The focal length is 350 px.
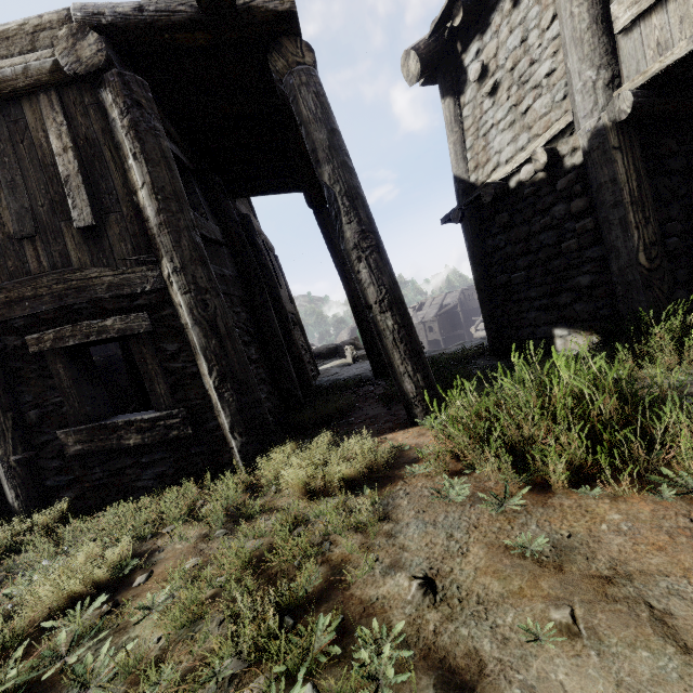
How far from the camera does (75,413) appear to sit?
3.88 m

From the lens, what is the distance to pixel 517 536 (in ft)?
5.75

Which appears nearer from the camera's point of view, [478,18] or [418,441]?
[418,441]

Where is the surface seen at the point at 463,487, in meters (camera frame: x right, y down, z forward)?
(0.76, 0.92, 2.25)

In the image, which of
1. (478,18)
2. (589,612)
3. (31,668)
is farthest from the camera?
(478,18)

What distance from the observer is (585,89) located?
425 cm

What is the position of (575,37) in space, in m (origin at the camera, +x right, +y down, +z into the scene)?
(2.79, -3.77, 4.22)

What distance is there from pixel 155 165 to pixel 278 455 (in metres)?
3.44

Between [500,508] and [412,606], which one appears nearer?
[412,606]

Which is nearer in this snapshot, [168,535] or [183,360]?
[168,535]

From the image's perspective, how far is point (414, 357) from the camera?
12.4ft

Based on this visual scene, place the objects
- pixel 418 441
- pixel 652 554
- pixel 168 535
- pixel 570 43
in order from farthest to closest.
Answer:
1. pixel 570 43
2. pixel 418 441
3. pixel 168 535
4. pixel 652 554

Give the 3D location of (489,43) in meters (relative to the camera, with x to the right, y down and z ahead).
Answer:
(2.33, -4.91, 5.62)

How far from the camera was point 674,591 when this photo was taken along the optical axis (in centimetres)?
126

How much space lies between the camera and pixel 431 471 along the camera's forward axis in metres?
2.53

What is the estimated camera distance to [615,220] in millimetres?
4230

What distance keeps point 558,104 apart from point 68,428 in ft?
24.3

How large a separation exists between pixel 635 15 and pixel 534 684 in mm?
5979

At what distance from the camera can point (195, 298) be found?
3.79 meters

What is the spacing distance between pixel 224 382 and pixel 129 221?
2120 millimetres

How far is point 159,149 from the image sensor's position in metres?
3.89

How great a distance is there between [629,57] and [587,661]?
226 inches

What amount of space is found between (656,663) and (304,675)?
3.84ft
